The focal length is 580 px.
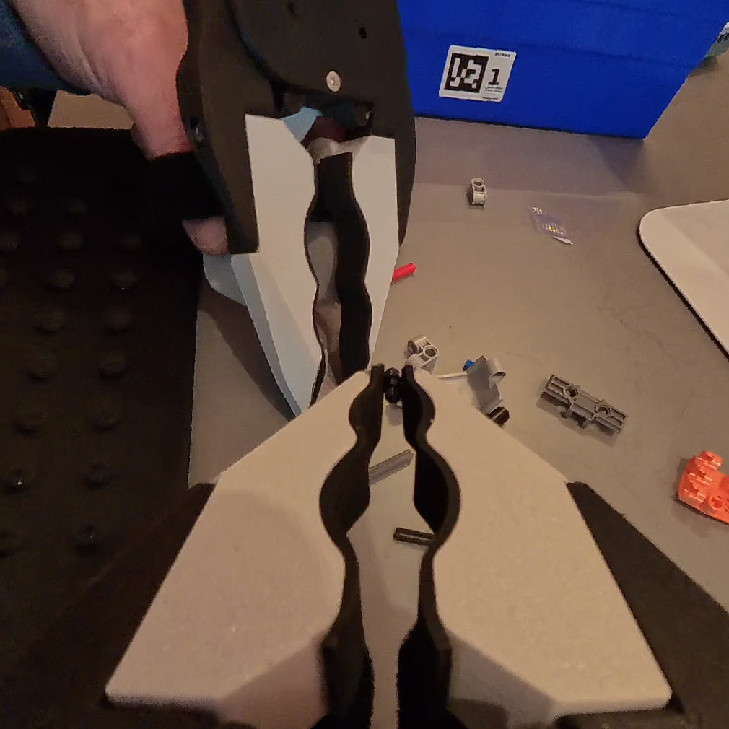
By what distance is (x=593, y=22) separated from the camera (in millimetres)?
339

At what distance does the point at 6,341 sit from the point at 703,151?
0.432 m

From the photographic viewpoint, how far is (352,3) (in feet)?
0.687

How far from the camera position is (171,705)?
0.060 metres

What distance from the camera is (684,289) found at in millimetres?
313

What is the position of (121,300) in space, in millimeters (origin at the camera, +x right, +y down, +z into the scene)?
(-95, -22, 239)

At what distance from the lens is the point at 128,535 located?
0.591 feet

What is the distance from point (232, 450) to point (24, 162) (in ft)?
0.559

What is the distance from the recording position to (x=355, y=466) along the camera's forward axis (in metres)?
0.100

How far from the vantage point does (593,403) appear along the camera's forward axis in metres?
0.253

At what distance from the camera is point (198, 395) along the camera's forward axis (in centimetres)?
24.0

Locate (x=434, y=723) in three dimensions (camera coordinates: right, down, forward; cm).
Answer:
(2.3, 11.6, 17.3)

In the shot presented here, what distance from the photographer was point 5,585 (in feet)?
0.549

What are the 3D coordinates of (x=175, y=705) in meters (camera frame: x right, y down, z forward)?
(-0.020, 0.037, 0.060)
